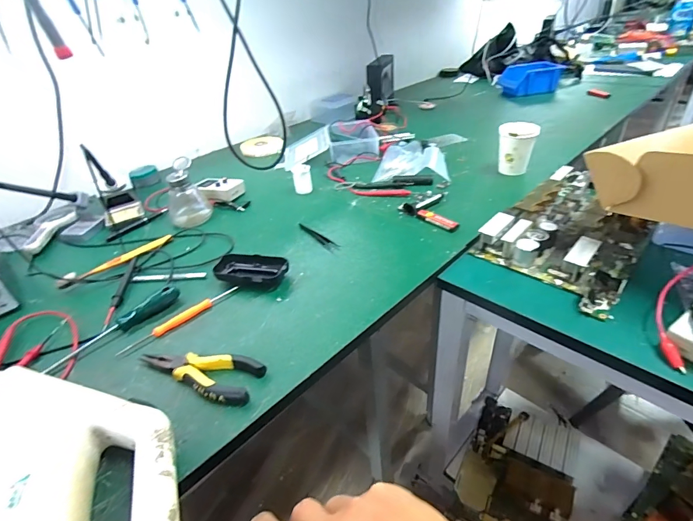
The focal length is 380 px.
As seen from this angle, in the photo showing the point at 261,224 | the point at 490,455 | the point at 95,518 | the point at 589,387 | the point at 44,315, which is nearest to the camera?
the point at 95,518

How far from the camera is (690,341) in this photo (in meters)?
0.385

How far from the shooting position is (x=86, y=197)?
0.752 metres

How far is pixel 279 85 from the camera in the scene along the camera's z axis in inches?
44.76

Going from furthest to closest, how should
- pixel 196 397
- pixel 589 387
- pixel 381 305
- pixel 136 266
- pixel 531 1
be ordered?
pixel 531 1 → pixel 589 387 → pixel 136 266 → pixel 381 305 → pixel 196 397

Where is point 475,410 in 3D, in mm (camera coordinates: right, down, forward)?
(342, 398, 1000)

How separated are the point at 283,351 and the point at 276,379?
0.038 meters

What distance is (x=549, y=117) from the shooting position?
118.2 centimetres

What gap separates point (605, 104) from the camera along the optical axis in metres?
1.208

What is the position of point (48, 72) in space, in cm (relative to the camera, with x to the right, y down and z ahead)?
(-60.4, -38.1, 76.5)

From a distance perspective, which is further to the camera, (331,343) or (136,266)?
(136,266)

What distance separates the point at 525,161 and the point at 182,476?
782 millimetres

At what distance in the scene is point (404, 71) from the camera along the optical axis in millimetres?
1597

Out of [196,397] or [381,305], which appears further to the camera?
[381,305]

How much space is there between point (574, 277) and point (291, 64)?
99.2 cm

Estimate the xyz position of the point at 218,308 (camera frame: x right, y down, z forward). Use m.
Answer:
(-0.179, 0.067, 0.527)

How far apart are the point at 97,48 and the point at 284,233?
370 millimetres

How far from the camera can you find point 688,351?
0.390 meters

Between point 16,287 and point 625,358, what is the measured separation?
35.39 inches

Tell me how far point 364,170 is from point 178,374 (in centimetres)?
61.5

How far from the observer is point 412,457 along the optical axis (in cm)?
108.8

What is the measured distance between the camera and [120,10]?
1.713ft

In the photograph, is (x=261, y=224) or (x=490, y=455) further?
(x=490, y=455)
